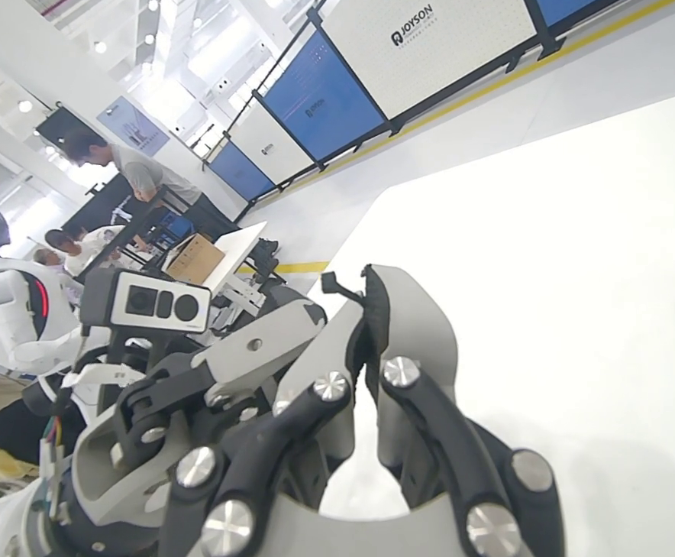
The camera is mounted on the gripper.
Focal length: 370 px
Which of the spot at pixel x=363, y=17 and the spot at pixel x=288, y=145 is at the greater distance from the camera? The spot at pixel x=288, y=145
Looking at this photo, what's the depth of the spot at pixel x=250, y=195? 5.16 m
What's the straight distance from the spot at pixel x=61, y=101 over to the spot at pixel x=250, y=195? 2.29 m
